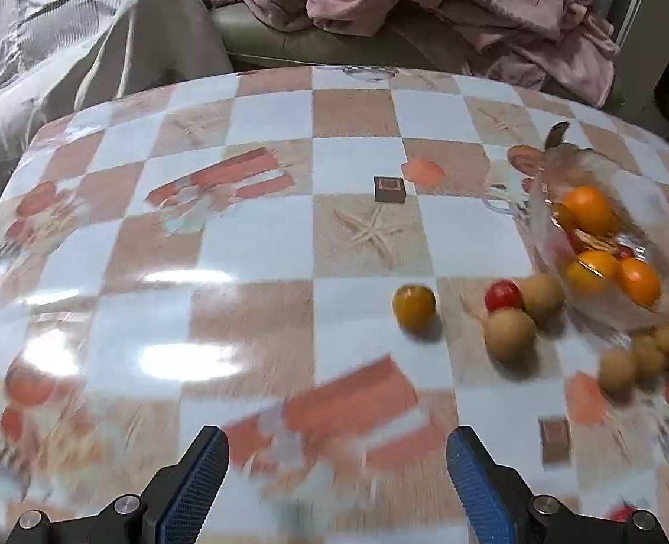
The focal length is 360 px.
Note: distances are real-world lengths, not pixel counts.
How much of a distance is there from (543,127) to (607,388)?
0.783 ft

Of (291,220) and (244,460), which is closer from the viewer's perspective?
(244,460)

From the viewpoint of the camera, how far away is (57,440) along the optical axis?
0.141m

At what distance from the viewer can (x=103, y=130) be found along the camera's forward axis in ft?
0.932

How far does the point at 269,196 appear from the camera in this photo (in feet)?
0.740

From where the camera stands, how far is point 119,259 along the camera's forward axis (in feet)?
0.666

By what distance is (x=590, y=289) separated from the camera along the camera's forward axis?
0.151 meters

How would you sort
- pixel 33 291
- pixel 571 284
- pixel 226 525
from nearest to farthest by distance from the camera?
1. pixel 226 525
2. pixel 571 284
3. pixel 33 291

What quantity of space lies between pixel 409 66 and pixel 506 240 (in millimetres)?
581

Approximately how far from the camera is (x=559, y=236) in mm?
159

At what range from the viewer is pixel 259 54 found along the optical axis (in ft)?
2.171

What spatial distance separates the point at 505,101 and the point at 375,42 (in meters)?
0.451

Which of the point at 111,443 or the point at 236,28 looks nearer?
the point at 111,443

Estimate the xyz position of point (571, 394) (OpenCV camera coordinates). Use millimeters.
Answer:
(127, 60, 156)

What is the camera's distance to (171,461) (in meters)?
0.140

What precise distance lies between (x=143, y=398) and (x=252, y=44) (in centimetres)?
74.0

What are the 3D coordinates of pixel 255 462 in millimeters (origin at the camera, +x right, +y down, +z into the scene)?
(-36, 83, 142)

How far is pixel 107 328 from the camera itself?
0.177 meters

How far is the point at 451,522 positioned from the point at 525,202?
0.208m

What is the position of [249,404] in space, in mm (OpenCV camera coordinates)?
(-39, 60, 156)

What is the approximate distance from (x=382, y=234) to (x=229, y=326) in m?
0.099

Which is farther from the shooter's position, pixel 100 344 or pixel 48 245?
pixel 48 245

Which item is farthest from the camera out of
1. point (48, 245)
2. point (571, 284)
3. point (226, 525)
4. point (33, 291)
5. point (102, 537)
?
point (48, 245)
